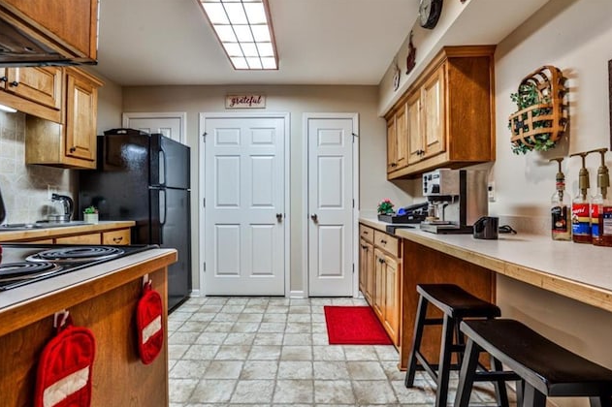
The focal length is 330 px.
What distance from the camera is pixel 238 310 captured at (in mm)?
3331

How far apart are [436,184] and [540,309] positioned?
0.83 m

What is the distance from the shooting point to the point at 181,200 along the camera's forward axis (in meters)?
3.57

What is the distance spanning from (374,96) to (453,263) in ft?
7.93

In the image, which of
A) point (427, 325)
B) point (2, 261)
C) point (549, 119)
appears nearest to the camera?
point (2, 261)

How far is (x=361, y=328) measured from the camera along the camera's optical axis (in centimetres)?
285

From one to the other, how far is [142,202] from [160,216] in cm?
21

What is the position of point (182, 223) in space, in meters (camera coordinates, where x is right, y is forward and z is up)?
(-1.35, 3.59, -0.22)

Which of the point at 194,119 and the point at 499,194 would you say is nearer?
the point at 499,194

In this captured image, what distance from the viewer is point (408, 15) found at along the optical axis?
2418mm

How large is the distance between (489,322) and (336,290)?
8.59 feet

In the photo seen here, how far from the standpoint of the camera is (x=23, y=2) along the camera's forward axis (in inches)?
27.1

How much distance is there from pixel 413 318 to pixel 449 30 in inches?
70.9

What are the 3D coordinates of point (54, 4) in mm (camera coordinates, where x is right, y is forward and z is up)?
(-594, 773, 471)

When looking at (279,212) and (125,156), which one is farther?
(279,212)

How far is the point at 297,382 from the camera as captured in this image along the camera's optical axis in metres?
2.00

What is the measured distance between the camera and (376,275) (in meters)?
2.96

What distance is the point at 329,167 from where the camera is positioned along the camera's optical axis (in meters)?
3.82

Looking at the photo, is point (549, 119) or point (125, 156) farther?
point (125, 156)

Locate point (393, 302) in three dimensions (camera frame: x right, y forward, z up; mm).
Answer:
(643, 2406, -732)

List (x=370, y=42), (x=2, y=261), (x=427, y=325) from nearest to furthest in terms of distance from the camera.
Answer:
(x=2, y=261)
(x=427, y=325)
(x=370, y=42)

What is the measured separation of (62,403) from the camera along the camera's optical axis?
2.20 ft

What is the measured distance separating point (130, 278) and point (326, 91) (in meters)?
3.39
